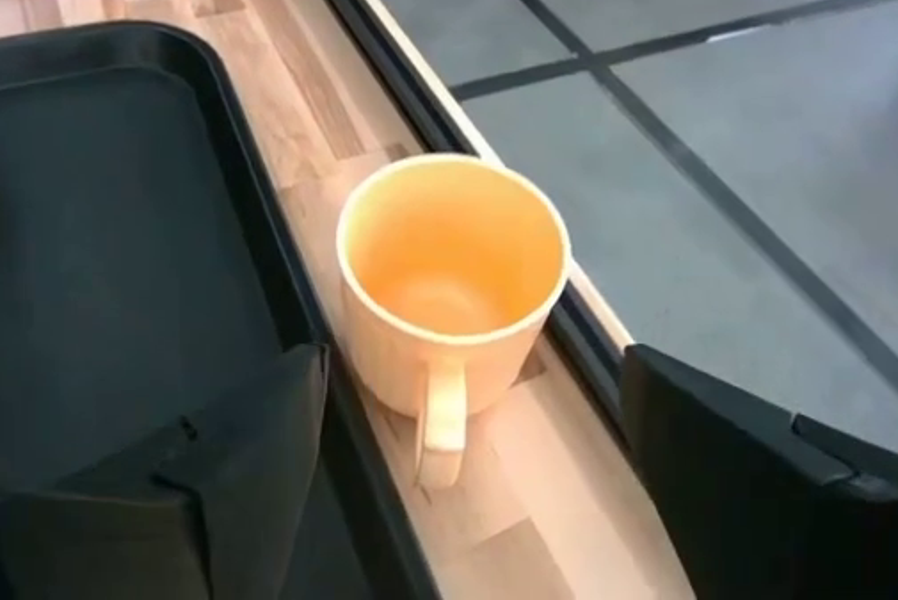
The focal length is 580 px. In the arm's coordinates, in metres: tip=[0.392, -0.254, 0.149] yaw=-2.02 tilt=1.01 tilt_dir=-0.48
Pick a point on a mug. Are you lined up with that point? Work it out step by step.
Mug: at (449, 298)
Going straight down, the gripper lands at: (436, 556)
Error right in the image ≈ 0.007 m
Error up in the image ≈ 0.120 m
Image right, in the arm's axes = (cos(yaw), sin(yaw)) = (cos(-2.02), sin(-2.02)) = (-0.434, -0.901)
Image up, in the arm's axes = (-sin(yaw), cos(yaw)) = (0.901, -0.434)
Move = error right * image right + error up * image up = 0.007 * (-0.434, -0.901) + 0.120 * (0.901, -0.434) = (0.105, -0.058) m
Target = tip + move = (0.392, -0.254) + (0.105, -0.058) = (0.497, -0.312) m
Length of the move = sqrt(0.105^2 + (-0.058)^2) = 0.120 m
Lined up (within 0.02 m)? 0.120 >= 0.02, so no
